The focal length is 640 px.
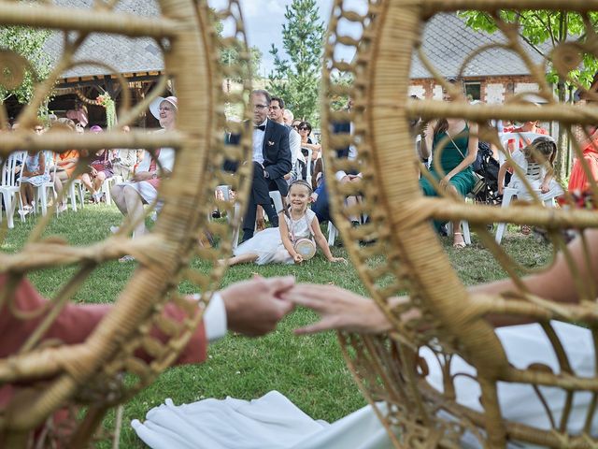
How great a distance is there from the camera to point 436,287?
1.01 m

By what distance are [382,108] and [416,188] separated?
14 centimetres

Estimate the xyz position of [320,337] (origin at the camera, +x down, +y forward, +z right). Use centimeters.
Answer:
(62, 353, 12)

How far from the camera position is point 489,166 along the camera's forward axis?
25.8ft

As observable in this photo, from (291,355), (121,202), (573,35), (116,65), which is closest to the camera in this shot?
(291,355)

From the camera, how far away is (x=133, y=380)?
121 inches

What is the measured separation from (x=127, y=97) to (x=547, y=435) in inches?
36.9

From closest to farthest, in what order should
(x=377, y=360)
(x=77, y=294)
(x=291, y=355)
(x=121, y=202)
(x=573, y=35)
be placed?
(x=377, y=360), (x=291, y=355), (x=77, y=294), (x=121, y=202), (x=573, y=35)

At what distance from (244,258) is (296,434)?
11.6 feet

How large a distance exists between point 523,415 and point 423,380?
208mm

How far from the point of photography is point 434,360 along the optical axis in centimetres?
165

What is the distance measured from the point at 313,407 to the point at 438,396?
4.69 feet

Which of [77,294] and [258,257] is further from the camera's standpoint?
[258,257]

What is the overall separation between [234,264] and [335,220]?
4.74 meters

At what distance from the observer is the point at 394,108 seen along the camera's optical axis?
0.99 m

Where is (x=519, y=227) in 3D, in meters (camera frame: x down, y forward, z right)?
(0.04, 7.43, 2.55)

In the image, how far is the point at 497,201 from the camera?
7.69 m

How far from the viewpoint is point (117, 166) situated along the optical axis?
11.8 meters

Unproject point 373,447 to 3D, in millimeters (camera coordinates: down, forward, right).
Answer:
(583, 1677, 194)

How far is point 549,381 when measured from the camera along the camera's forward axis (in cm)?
108

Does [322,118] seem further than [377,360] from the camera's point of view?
No

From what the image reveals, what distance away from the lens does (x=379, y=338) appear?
1.31m

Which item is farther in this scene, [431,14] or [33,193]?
[33,193]
